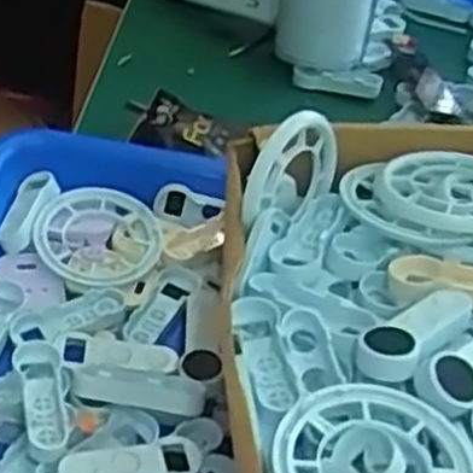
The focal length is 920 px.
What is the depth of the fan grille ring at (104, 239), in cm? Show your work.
Edges: (32, 239), (161, 239)
Physical span ~ 5.9 cm
Span in the image = 161 - 32 = 129 px
Distance from the camera = focal length * physical span / span in the image = 920 * 5.9 / 129 = 42.1 cm
